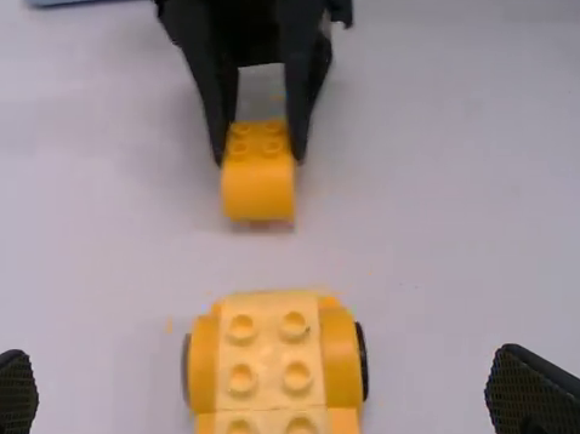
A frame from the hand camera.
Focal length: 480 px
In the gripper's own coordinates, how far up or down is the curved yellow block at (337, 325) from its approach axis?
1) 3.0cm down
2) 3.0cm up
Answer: 1
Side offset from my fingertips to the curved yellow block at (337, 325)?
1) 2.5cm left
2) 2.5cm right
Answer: 2
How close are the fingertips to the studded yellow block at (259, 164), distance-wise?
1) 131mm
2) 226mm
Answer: 1
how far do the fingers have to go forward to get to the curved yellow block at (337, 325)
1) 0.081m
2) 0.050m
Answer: 2
